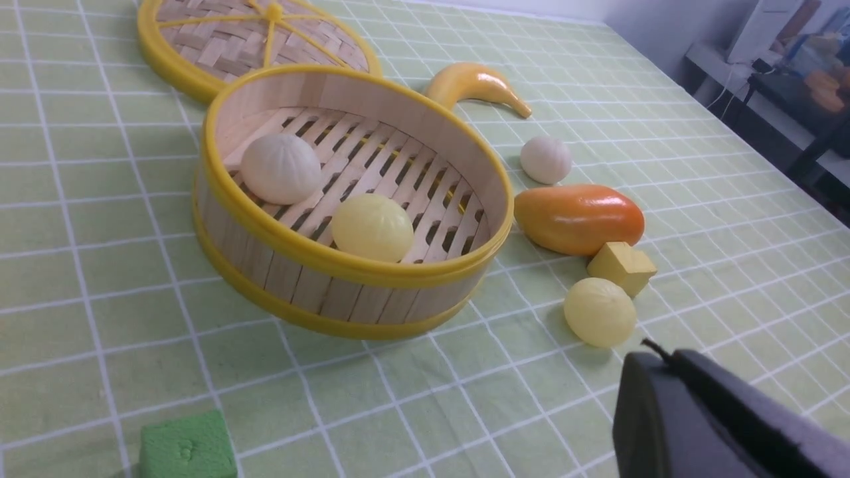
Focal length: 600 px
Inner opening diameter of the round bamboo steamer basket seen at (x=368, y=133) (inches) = 8
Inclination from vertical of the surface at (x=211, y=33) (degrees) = 77
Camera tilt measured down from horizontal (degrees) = 38
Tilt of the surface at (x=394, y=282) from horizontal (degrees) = 89
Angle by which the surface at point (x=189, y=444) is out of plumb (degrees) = 88
